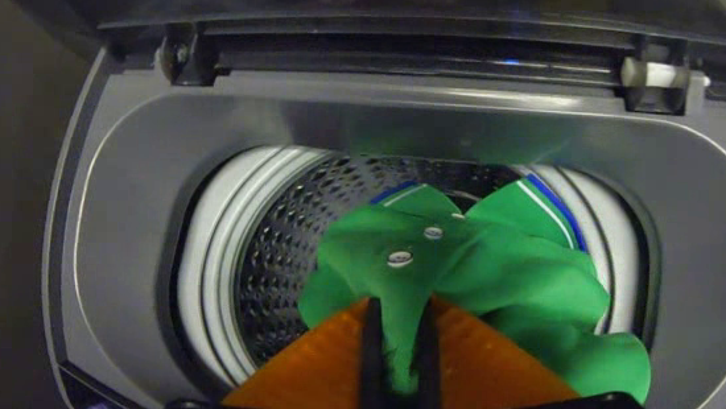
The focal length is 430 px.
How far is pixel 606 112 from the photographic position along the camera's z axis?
16.5 cm

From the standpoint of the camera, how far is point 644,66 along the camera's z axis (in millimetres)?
157

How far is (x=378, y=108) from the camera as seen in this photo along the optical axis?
19.0cm

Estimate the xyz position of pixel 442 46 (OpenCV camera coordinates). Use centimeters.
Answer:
(3.8, -8.5, 18.6)

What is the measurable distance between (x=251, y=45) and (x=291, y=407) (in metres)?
0.197

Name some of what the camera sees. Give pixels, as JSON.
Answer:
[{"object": "green garment", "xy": [511, 279]}, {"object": "top-loading washing machine", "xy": [130, 211]}]

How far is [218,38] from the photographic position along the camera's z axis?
21.0cm

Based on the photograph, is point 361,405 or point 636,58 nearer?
point 361,405

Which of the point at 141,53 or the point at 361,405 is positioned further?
the point at 141,53

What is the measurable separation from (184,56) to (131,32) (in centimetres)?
5.5

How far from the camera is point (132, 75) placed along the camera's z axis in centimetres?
24.0

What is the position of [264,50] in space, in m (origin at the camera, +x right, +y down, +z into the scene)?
(-0.054, -0.090, 0.206)

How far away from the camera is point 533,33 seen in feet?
0.553

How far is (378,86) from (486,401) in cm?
15.5

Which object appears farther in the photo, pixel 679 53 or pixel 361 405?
pixel 679 53

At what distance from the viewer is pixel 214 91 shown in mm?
206

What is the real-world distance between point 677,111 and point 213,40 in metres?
0.250

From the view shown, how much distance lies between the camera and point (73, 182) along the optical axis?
238 millimetres
